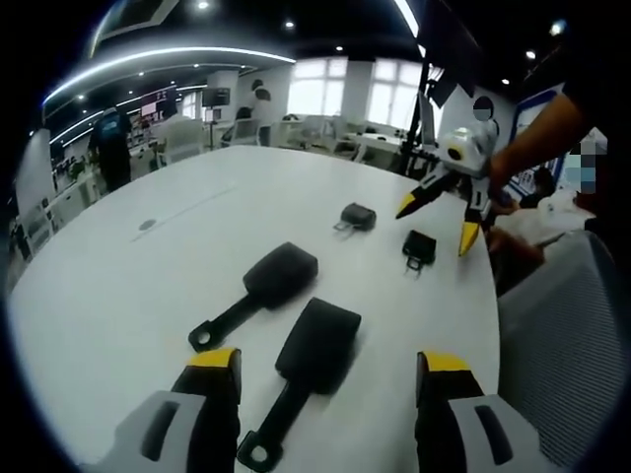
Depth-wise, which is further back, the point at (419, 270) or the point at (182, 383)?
The point at (419, 270)
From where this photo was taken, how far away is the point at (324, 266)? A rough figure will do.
26 cm
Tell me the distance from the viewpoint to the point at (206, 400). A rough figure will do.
5 cm
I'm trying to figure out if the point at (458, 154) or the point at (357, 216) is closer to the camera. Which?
The point at (458, 154)
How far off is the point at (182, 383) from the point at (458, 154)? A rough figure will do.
37 cm
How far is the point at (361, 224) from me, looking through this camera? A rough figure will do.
33 cm
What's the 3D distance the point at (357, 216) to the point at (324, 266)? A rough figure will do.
12 cm
